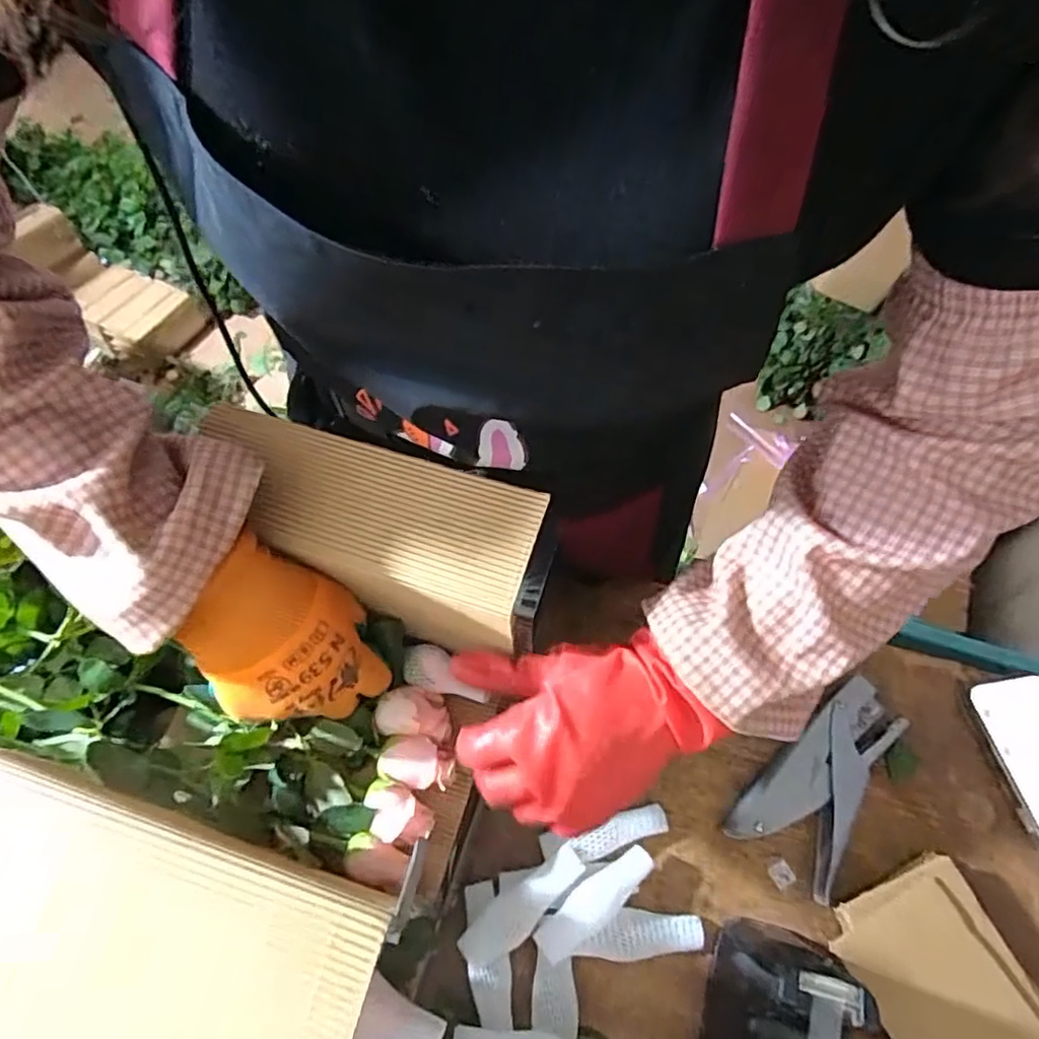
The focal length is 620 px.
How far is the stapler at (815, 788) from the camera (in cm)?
44.8
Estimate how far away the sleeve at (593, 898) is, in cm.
39.3
